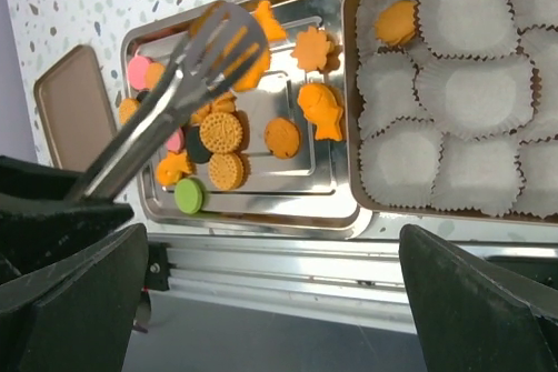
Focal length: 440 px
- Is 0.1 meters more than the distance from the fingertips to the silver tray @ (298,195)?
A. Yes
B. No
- B
